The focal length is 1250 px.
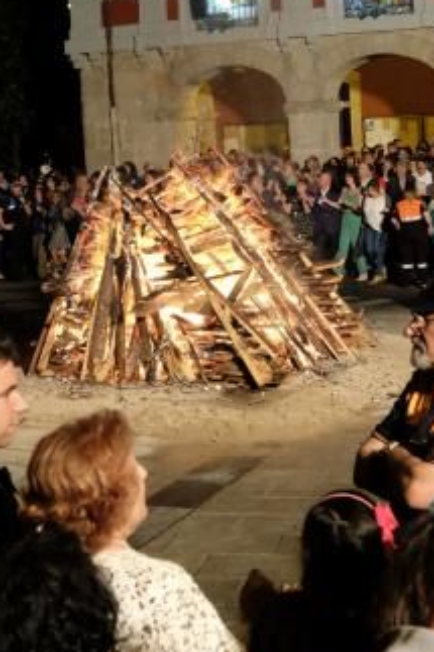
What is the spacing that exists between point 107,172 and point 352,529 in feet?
28.3

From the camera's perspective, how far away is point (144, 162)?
26520 millimetres

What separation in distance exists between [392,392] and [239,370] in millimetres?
1317

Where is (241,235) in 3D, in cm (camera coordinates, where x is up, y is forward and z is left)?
(79, 1081, -21)

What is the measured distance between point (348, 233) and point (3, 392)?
15889mm

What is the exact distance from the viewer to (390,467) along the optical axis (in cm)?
406

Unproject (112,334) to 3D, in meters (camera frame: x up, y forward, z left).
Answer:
(-0.06, 11.04, 0.92)

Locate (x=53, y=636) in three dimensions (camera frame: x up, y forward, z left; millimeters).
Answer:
(-618, 2590, 326)

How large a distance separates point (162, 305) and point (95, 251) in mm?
877

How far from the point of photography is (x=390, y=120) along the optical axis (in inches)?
1113

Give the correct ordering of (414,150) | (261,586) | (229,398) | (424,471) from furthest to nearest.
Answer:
(414,150) → (229,398) → (424,471) → (261,586)

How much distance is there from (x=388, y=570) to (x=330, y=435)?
20.7 ft

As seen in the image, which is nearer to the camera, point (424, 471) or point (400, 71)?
point (424, 471)

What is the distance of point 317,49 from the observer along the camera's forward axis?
24.8 m

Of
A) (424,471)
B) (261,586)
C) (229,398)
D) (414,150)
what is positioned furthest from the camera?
(414,150)

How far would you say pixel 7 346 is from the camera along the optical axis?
433cm

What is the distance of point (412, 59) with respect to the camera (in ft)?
85.9

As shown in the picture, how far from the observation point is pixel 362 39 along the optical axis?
2443 cm

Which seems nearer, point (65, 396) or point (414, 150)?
point (65, 396)

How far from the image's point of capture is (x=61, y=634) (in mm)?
2597

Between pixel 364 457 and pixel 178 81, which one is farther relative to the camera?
pixel 178 81

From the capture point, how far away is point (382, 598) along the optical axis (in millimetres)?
2908

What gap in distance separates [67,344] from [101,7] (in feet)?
54.6
